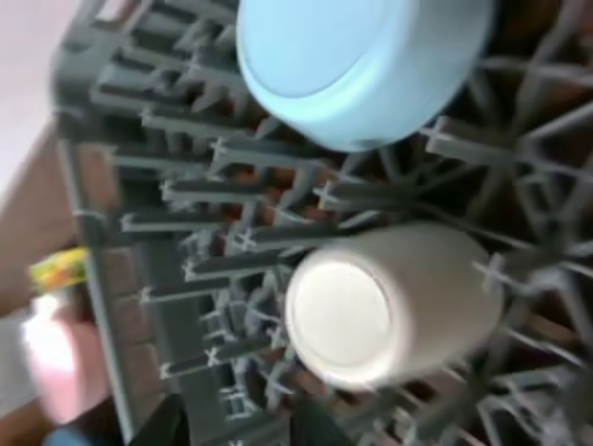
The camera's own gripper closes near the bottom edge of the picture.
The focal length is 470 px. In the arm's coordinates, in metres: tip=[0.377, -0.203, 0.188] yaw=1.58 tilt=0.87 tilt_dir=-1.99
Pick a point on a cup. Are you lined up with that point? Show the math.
Cup: pixel (386, 304)
Where the gripper would land if lowered straight down: (507, 311)
Gap right in the picture ≈ -0.019 m
Gap up in the picture ≈ 0.010 m
Picture right, in the arm's axes = (cos(yaw), sin(yaw)) = (cos(1.58), sin(1.58)) = (-0.009, 1.000)
Picture up, in the arm's axes = (-sin(yaw), cos(yaw)) = (-1.000, -0.009)
Move = gap right · picture right + gap up · picture up = -0.019 · (-0.009, 1.000) + 0.010 · (-1.000, -0.009) = (-0.010, -0.019) m
Goal = tip + move = (0.377, -0.203) + (-0.010, -0.019) = (0.367, -0.222) m
Distance to move = √((-0.010)² + (-0.019)²) = 0.021 m
Lined up (within 0.02 m)? 0.021 ≥ 0.02, so no
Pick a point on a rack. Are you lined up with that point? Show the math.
Rack: pixel (146, 188)
Where the gripper would land if lowered straight down: (507, 311)
Gap right in the picture ≈ -0.290 m
Gap up in the picture ≈ 0.063 m
Picture right, in the arm's axes = (cos(yaw), sin(yaw)) = (cos(1.58), sin(1.58)) = (-0.009, 1.000)
Picture up, in the arm's axes = (-sin(yaw), cos(yaw)) = (-1.000, -0.009)
Move = gap right · picture right + gap up · picture up = -0.290 · (-0.009, 1.000) + 0.063 · (-1.000, -0.009) = (-0.060, -0.291) m
Goal = tip + move = (0.377, -0.203) + (-0.060, -0.291) = (0.317, -0.494) m
Distance to move = √((-0.060)² + (-0.291)²) = 0.297 m
Lined up (within 0.02 m)? 0.297 ≥ 0.02, so no
